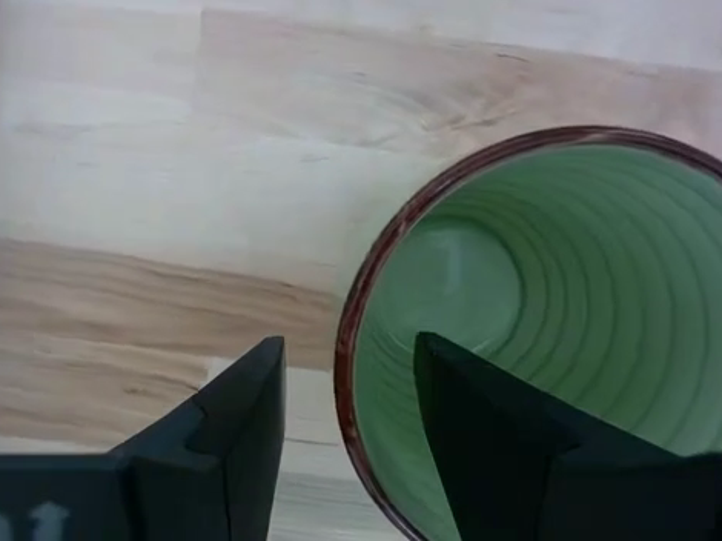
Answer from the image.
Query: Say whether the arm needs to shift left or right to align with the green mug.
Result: right
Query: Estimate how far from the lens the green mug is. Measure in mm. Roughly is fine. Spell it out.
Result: one hundred forty-seven millimetres
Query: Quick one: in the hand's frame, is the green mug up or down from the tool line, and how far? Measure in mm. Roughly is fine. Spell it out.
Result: nine millimetres up
